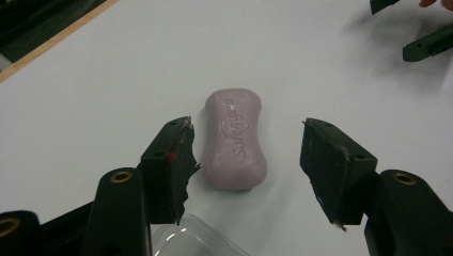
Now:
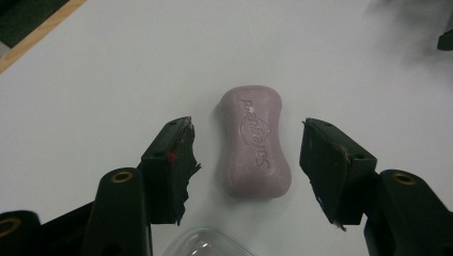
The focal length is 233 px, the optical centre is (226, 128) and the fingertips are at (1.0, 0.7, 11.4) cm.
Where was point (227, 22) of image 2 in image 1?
[217, 37]
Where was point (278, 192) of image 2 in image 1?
[254, 181]
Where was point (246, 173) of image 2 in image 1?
[223, 162]
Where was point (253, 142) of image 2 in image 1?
[232, 135]
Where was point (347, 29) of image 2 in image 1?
[325, 44]
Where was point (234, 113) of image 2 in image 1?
[216, 110]
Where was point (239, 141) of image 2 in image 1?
[219, 134]
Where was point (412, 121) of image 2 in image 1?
[383, 123]
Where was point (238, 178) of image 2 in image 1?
[216, 167]
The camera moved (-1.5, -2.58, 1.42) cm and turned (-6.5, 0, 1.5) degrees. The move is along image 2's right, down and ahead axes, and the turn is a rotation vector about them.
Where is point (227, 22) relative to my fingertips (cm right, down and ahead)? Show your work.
Match in image 1: (217, 37)
Lens distortion: small
Without the rotation = (217, 37) rotated by (6.5, 0, -1.5) degrees = (214, 5)
Parallax in y = 5 - 22 = -17 px
Pixels from centre = 5 - 128 = -123 px
Depth = (focal length * move down - pixels from centre * move ahead) / parallax = (233 * (-2.58) - (-123) * 1.42) / (-17) = (-601.14 - (-174.66)) / (-17) = -426.48 / (-17) = 25.1 cm
Right of the camera = (x - centre x) * depth / focal length = (227 - 226) * 25.1 / 233 = 0.1 cm
Down from the camera = (y - centre y) * depth / focal length = (22 - 128) * 25.1 / 233 = -11.4 cm
Offset = (right, down, depth) - fingertips = (0.1, -11.4, 25.1) - (1.0, 0.7, 11.4) = (-0.9, -12.1, 13.7) cm
Between the fingers? no
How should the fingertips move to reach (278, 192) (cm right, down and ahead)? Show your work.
Match in image 1: (254, 181)
Lens distortion: small
Without the rotation = (254, 181) rotated by (6.5, 0, -1.5) degrees = (254, 153)
Parallax in y = 153 - 192 = -39 px
Pixels from centre = 153 - 128 = 25 px
Depth = (focal length * move down - pixels from centre * move ahead) / parallax = (233 * (-2.58) - 25 * 1.42) / (-39) = (-601.14 - 35.5) / (-39) = -636.64 / (-39) = 16.3 cm
Right of the camera = (x - centre x) * depth / focal length = (278 - 226) * 16.3 / 233 = 3.6 cm
Down from the camera = (y - centre y) * depth / focal length = (192 - 128) * 16.3 / 233 = 4.5 cm
Offset = (right, down, depth) - fingertips = (3.6, 4.5, 16.3) - (1.0, 0.7, 11.4) = (2.6, 3.8, 4.9) cm
Between the fingers? no
